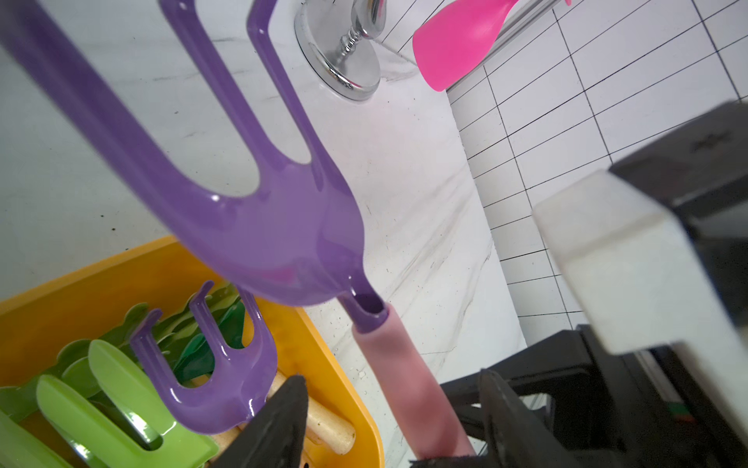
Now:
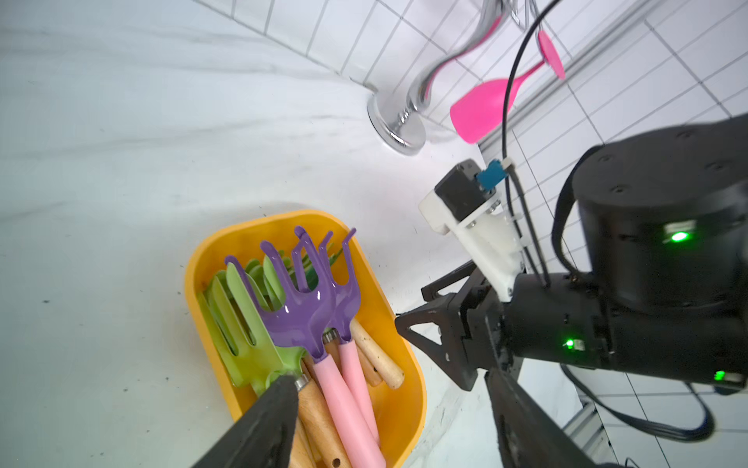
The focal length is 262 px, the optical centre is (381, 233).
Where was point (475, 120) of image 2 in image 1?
[447, 59]
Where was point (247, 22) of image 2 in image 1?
out of view
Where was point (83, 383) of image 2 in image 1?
out of view
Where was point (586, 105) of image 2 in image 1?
[570, 40]
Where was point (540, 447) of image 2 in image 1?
on the gripper
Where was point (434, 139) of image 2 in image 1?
[392, 76]
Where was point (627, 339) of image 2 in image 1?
moved
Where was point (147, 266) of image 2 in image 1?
out of view
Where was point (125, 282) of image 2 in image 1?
out of view
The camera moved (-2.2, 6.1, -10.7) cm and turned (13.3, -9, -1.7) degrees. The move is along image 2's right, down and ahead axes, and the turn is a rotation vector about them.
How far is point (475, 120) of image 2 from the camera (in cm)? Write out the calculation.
Match in image 1: (447, 59)
Lens distortion: small, but non-square pixels can throw off triangulation
Depth ≈ 48.2 cm
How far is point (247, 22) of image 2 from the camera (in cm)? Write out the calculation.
Match in image 1: out of view, so can't triangulate
Depth ≈ 43.6 cm
